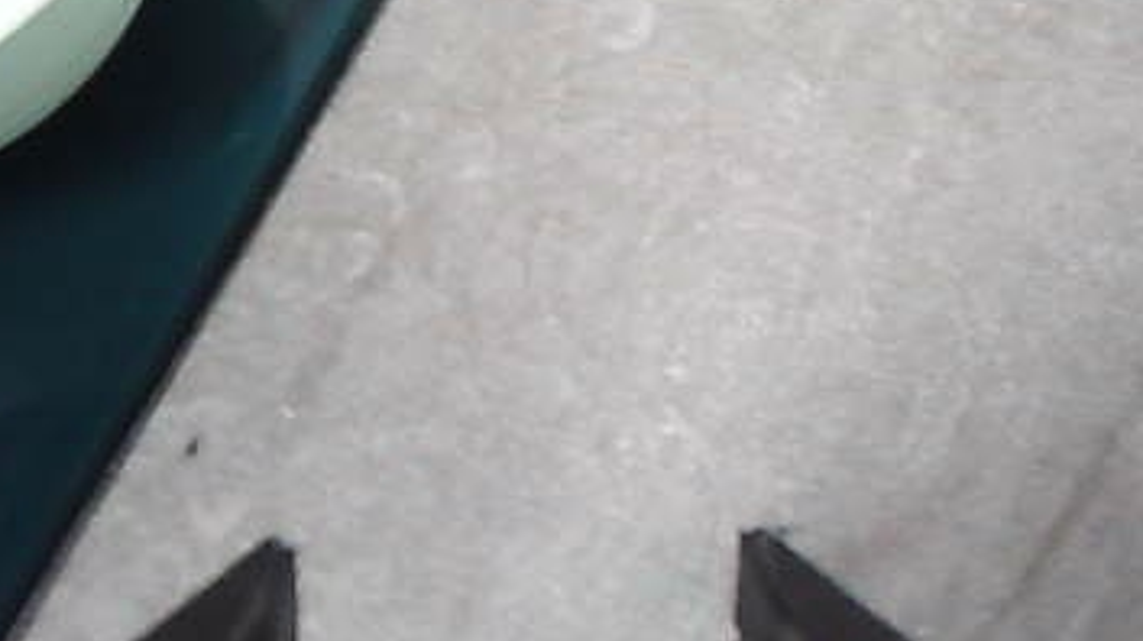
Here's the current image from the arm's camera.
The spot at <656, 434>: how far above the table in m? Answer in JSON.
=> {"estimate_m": 0.000}
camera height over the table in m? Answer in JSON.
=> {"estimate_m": 0.244}
